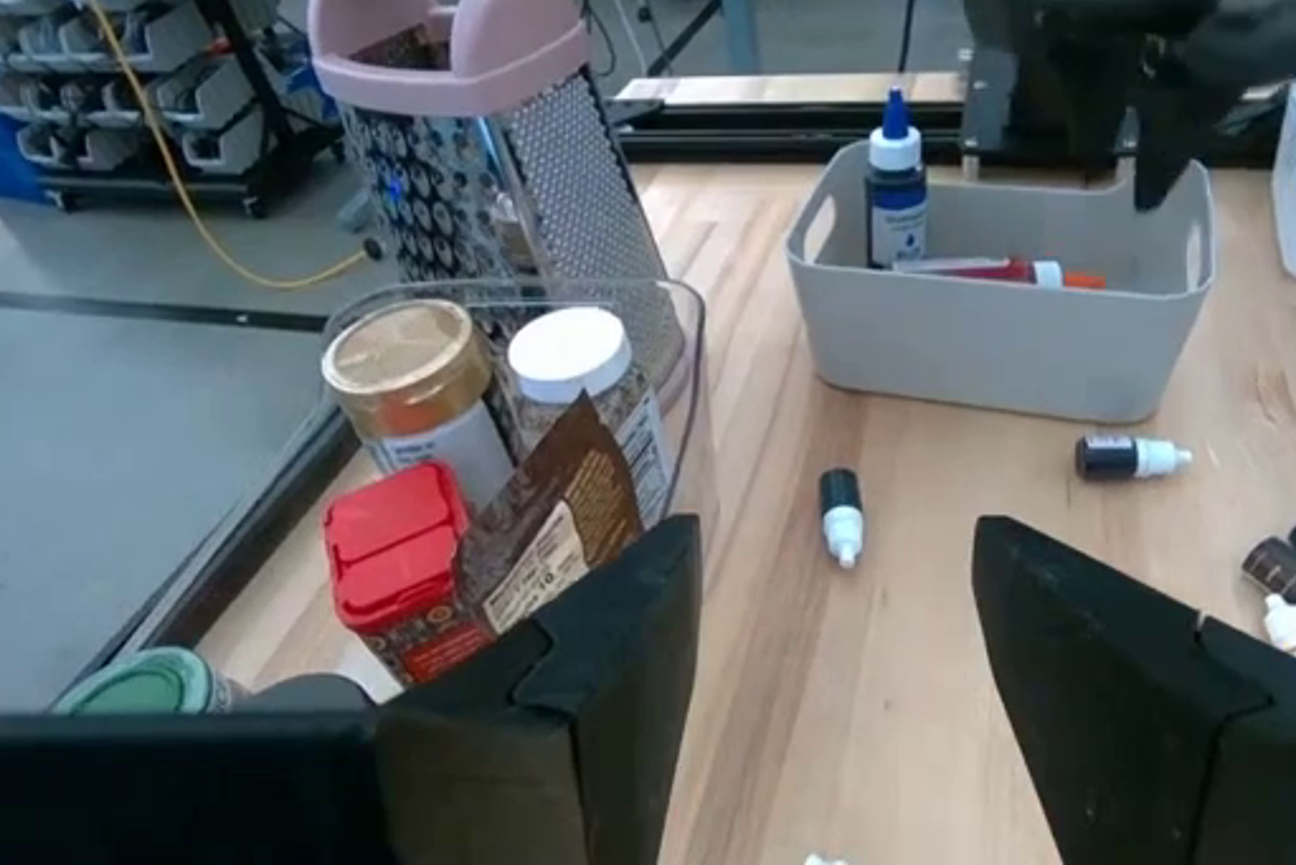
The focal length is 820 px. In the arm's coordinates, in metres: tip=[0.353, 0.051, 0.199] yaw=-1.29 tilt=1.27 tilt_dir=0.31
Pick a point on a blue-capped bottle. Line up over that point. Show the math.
Blue-capped bottle: pixel (896, 181)
Going straight down, the gripper lands: below the picture
Gap right in the picture ~ 0.050 m
Gap up in the picture ~ 0.362 m
Picture right, in the arm's axes = (cos(yaw), sin(yaw)) = (cos(-1.29), sin(-1.29)) = (0.277, -0.961)
Picture up, in the arm's axes = (-sin(yaw), cos(yaw)) = (0.961, 0.277)
Move = gap right * picture right + gap up * picture up = 0.050 * (0.277, -0.961) + 0.362 * (0.961, 0.277) = (0.362, 0.052) m
Goal = tip + move = (0.353, 0.051) + (0.362, 0.052) = (0.715, 0.103) m
Distance to move = sqrt(0.362**2 + 0.052**2) = 0.366 m
Already lined up (within 0.02 m)? 0.366 >= 0.02, so no
